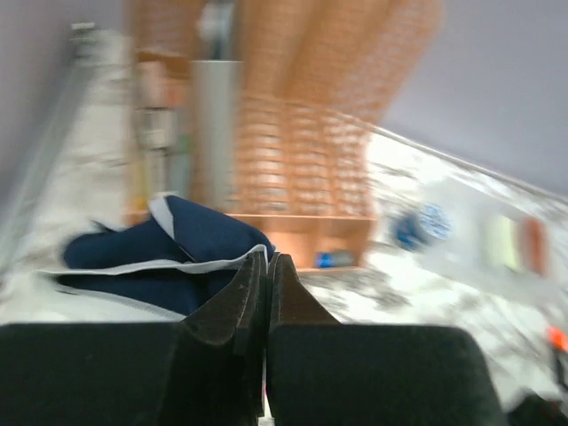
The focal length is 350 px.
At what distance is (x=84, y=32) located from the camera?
536 mm

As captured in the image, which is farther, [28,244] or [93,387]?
[28,244]

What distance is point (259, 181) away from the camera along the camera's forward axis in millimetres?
547

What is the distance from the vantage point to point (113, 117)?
492 mm

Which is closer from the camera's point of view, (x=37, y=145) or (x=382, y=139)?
(x=37, y=145)

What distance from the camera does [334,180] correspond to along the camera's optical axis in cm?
59.5

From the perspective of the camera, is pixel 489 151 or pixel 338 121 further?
pixel 489 151

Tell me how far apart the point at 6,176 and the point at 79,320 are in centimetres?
19.3

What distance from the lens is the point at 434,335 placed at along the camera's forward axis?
33 millimetres

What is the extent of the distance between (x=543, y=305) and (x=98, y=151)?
0.862 metres

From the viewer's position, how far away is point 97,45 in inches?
20.93

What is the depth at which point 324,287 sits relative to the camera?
52.8 centimetres

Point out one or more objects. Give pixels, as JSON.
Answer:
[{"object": "navy briefs", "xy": [182, 249]}]

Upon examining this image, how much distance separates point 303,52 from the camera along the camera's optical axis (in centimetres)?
52.2

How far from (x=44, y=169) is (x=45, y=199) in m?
0.047

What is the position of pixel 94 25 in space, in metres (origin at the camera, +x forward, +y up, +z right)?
(0.540, 0.301, -0.302)

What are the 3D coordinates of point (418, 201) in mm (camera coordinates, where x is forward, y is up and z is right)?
(672, 31, 254)
